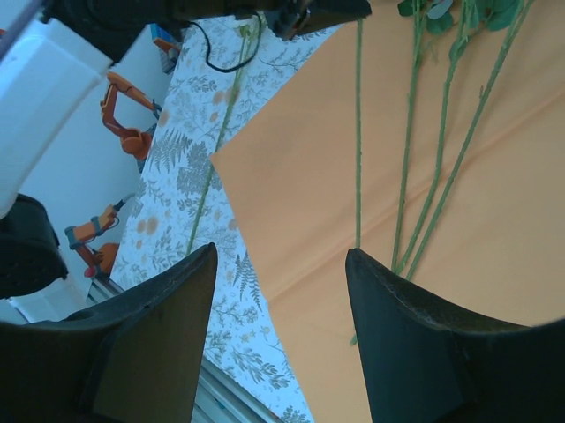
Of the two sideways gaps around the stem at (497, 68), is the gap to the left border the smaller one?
no
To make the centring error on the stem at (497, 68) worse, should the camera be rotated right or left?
left
